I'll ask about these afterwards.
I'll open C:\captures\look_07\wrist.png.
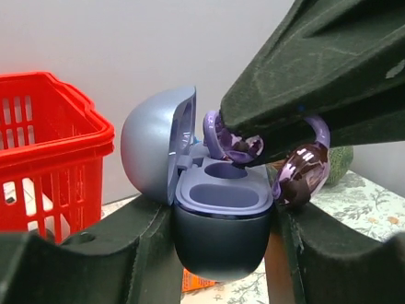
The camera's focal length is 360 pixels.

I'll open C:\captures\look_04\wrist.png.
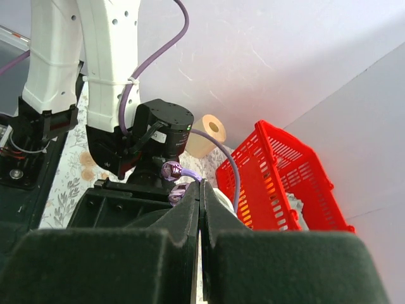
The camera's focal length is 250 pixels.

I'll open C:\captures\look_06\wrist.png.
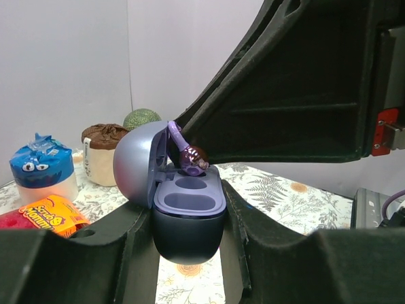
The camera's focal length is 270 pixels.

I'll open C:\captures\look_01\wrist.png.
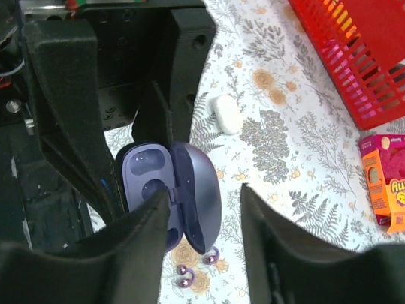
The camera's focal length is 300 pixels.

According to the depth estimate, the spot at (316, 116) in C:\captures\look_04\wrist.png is 36.6 inches from the camera.
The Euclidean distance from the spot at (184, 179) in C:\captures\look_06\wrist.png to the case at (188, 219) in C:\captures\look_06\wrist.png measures 1.2 inches.
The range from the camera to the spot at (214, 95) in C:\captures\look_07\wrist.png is 29.8 inches.
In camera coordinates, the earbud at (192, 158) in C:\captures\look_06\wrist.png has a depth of 4.7 inches.
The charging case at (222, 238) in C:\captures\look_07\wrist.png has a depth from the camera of 3.6 inches.
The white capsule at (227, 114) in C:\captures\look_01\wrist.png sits 18.4 inches from the camera.
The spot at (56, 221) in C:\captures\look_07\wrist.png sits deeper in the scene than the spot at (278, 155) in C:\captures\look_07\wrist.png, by 11.0 inches.
